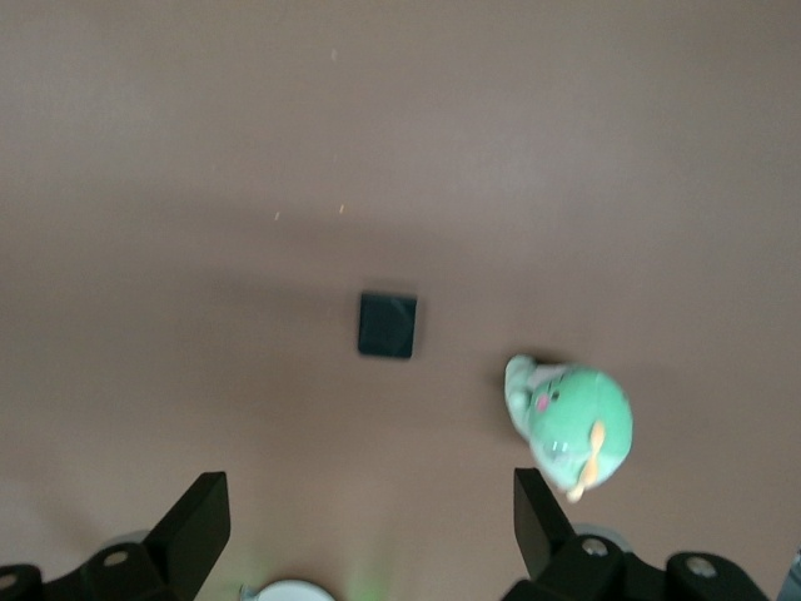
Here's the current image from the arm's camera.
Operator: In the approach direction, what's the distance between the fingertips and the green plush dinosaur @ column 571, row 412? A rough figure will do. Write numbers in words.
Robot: Thirty centimetres.
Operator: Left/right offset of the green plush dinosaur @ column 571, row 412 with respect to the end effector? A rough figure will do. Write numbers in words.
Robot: Right: eighteen centimetres.
